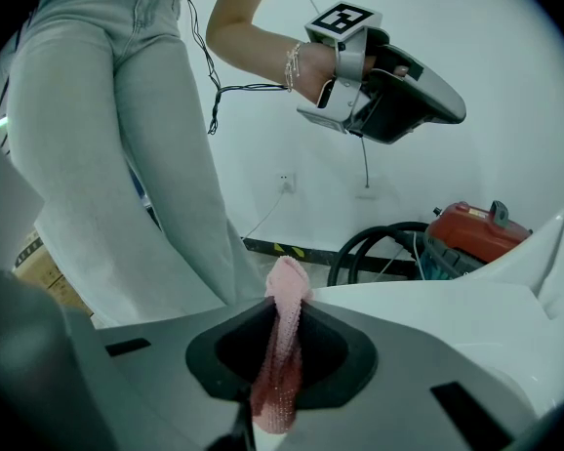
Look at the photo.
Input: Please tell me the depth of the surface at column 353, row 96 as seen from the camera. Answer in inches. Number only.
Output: 4.5
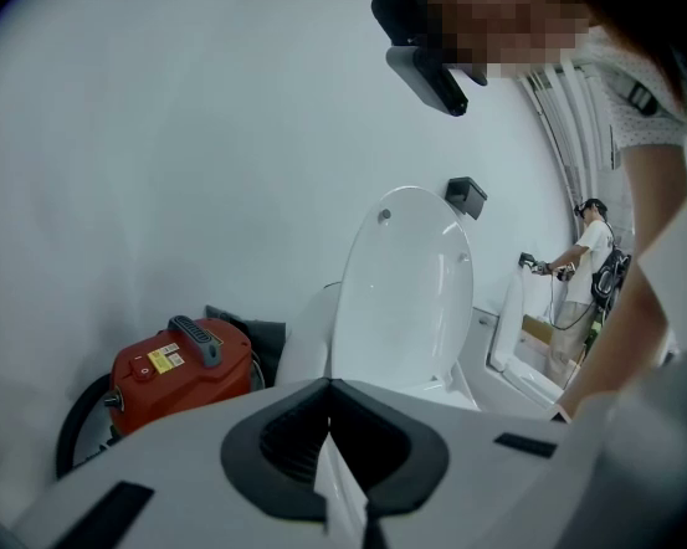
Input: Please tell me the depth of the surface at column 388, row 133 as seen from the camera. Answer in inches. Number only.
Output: 23.5
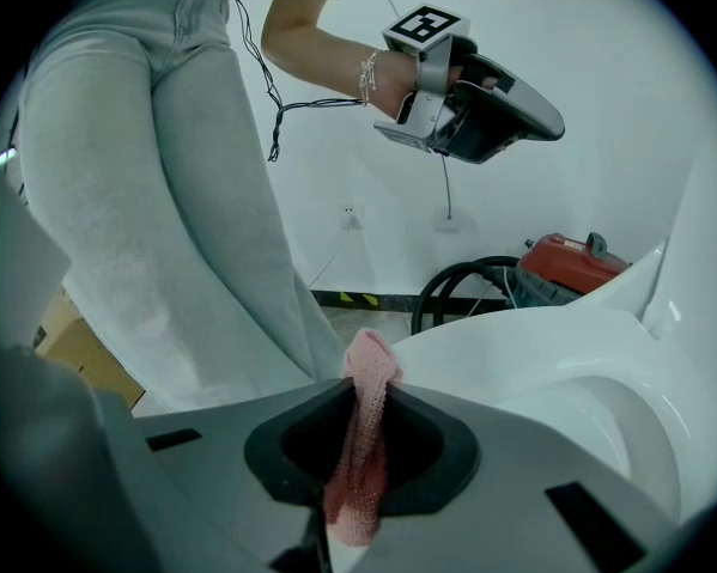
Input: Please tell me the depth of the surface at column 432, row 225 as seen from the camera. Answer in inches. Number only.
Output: 22.4
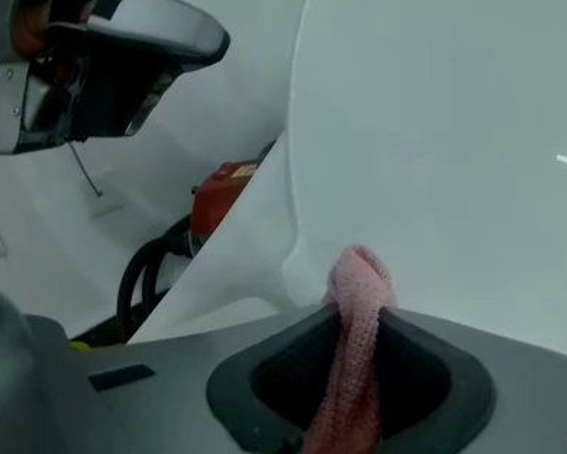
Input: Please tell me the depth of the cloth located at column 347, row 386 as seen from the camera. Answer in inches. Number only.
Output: 3.7
